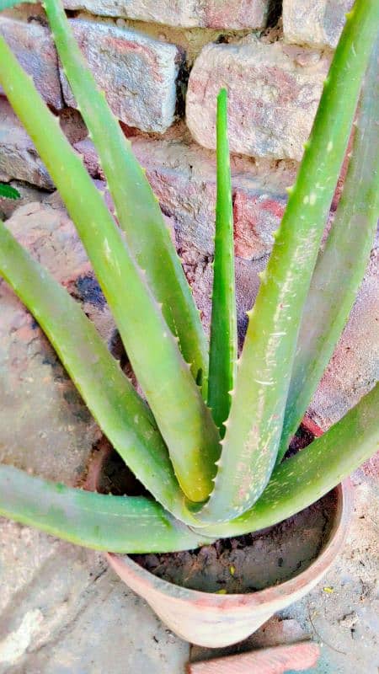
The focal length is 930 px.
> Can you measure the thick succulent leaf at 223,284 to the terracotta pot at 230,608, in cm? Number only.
25.3
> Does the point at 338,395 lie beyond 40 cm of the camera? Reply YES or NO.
YES.
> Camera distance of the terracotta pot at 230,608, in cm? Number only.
72.9
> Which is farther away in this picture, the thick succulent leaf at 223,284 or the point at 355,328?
point at 355,328
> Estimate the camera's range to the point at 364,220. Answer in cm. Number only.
71.3
